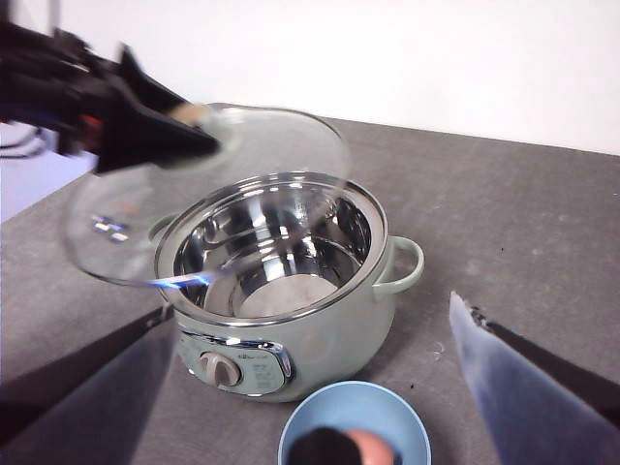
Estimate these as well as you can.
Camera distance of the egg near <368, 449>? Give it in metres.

About 0.383 metres.

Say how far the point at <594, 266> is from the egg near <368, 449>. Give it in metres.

About 0.352 metres.

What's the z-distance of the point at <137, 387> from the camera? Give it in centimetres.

About 8.4 centimetres.

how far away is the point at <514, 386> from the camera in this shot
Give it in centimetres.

About 7.7 centimetres.

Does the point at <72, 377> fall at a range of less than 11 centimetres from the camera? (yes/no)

Yes.

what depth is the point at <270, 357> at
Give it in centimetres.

About 36.4 centimetres.

